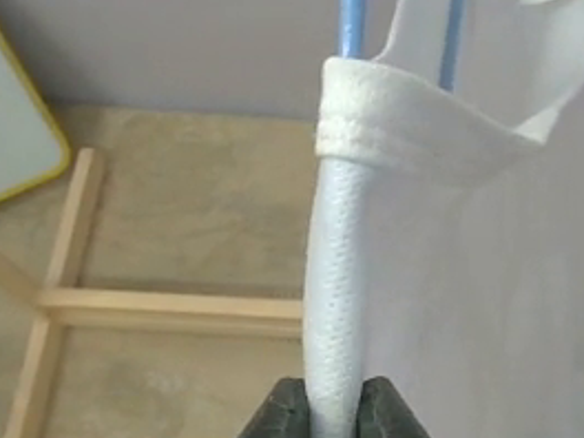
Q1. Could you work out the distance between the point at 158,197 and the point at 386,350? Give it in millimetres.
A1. Close to 562 millimetres.

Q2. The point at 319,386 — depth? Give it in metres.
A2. Estimated at 0.133 metres.

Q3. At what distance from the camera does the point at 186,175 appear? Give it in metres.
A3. Maybe 0.710 metres.

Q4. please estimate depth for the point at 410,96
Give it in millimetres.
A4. 147 millimetres.

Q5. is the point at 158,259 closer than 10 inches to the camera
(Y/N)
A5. N

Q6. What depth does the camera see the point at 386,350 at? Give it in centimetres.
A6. Maybe 15.9 centimetres.

